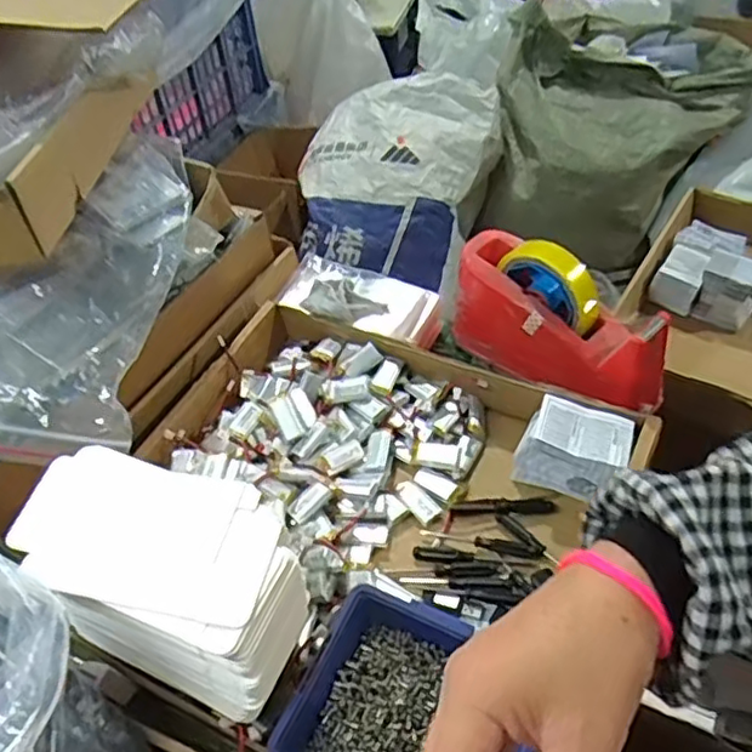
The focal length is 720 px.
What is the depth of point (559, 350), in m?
0.60
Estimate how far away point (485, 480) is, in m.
0.56
